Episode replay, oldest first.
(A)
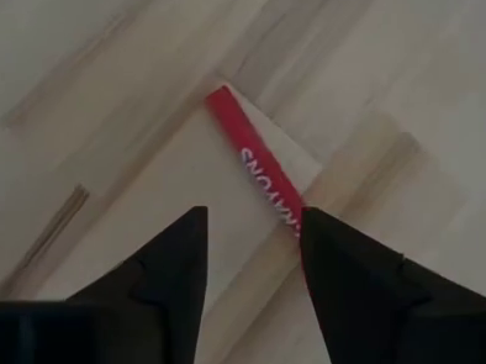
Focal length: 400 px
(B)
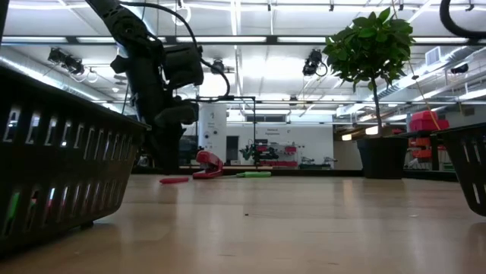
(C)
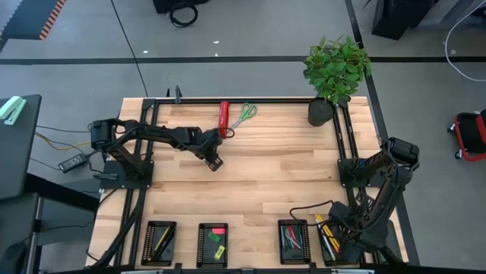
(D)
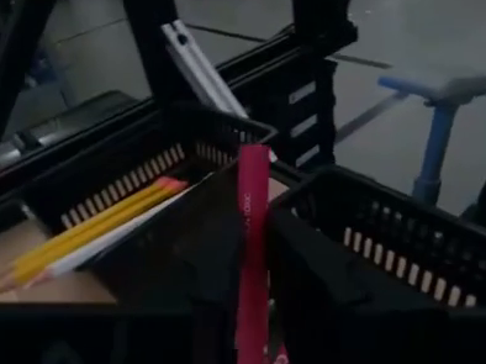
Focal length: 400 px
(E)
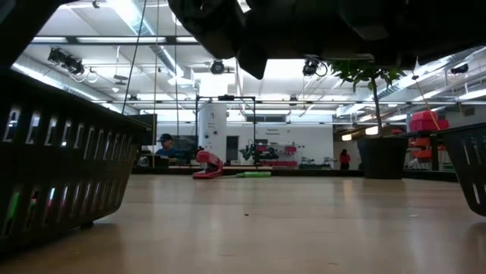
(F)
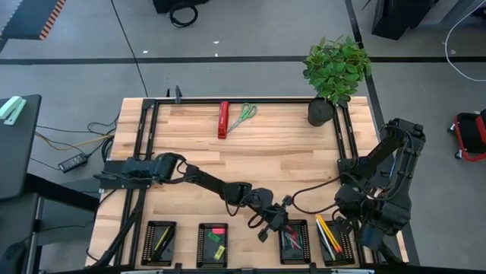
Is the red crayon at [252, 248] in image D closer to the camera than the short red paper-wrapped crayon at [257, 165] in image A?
yep
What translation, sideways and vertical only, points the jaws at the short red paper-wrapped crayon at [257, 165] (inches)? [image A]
left by 0.0, up by 0.5
